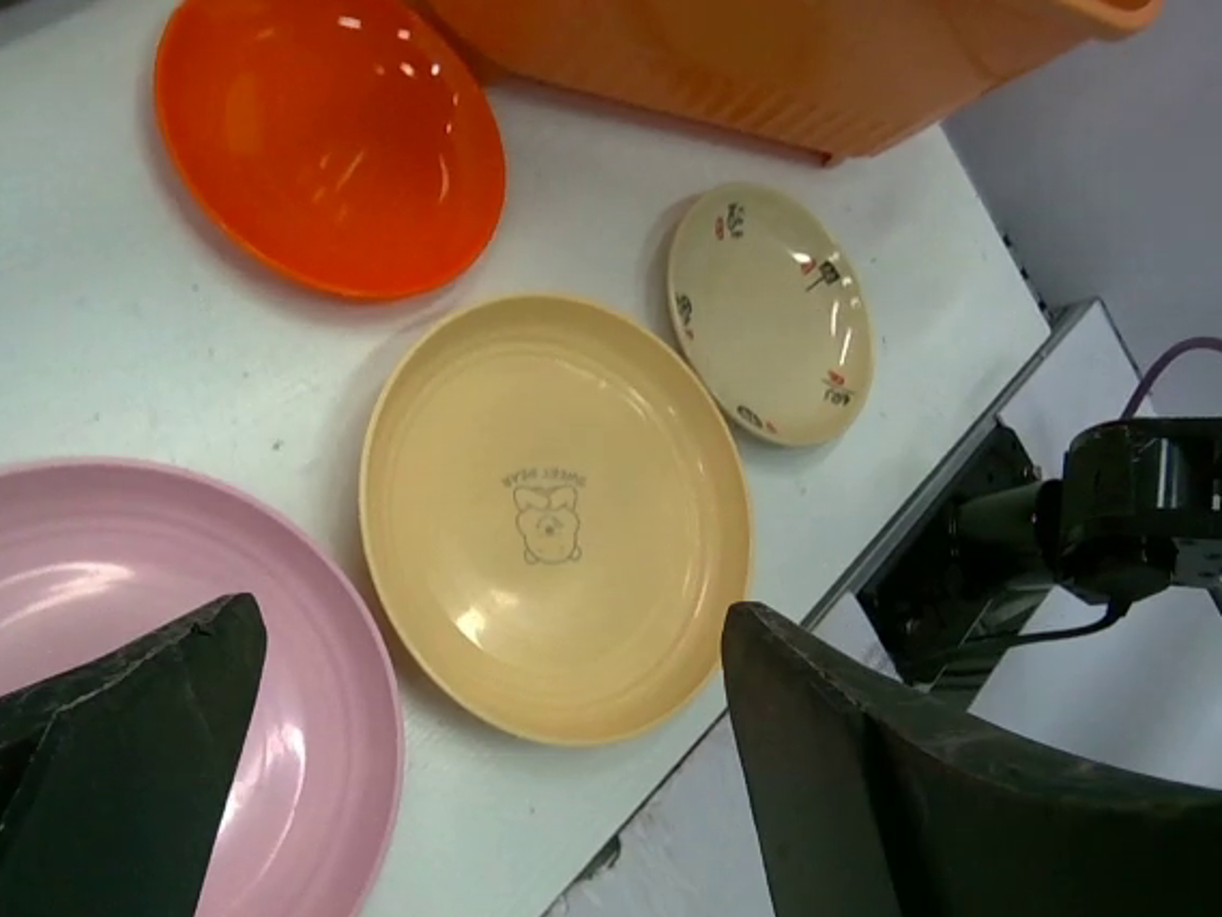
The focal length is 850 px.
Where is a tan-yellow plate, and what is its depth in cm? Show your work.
Pixel: (557, 499)
Opposite edges: (556, 297), (556, 741)
Span in pixels = 741 - 297 = 444 px
Actual span: about 19.6 cm
Depth = focal length * actual span / span in pixels = 850 * 19.6 / 444 = 37.5 cm
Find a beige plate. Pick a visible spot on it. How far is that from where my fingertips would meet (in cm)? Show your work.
Where the fingertips would meet: pixel (488, 618), depth: about 14.9 cm
Beige plate: pixel (772, 321), depth: about 48.2 cm
Ahead = object depth - fingertip depth = 48.2 - 14.9 = 33.3 cm
Right of the fingertips: about 15.1 cm
Down from the fingertips: about -13.3 cm
Distance = sqrt(ahead^2 + right^2 + down^2) = sqrt(33.3^2 + 15.1^2 + (-13.3)^2) = 38.9 cm
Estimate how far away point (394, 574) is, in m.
0.340
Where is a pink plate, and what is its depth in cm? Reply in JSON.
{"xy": [16, 574], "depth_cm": 28.2}
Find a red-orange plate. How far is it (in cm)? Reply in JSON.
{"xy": [331, 134], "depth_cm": 36.2}
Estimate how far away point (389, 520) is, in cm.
34.6
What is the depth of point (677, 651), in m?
0.393
